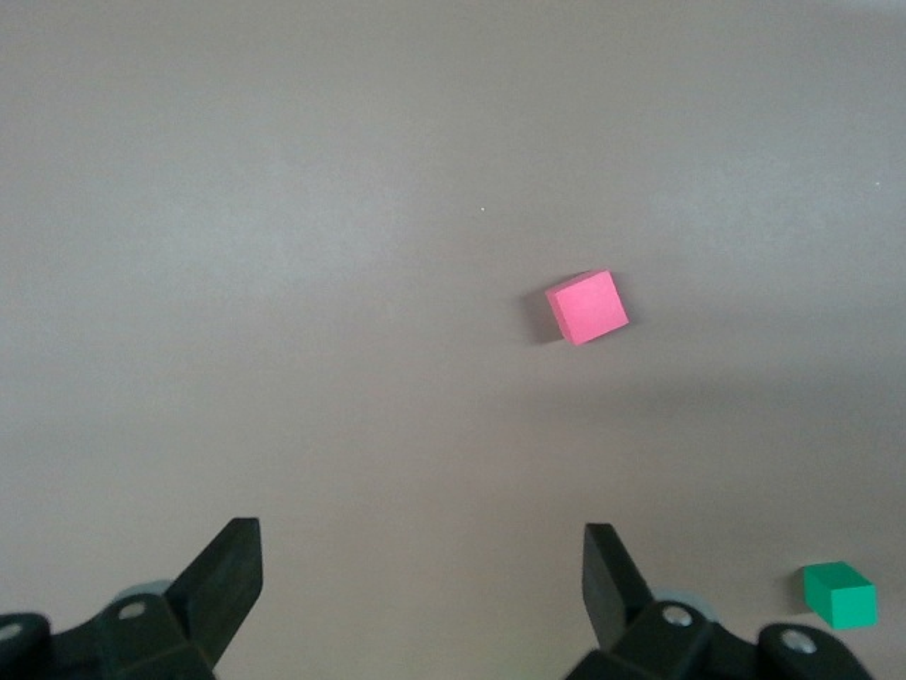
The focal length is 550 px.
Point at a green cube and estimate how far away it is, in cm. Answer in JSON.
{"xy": [841, 595], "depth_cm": 61.3}
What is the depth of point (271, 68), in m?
0.58
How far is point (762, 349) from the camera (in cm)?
62.3
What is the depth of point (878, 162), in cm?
59.3
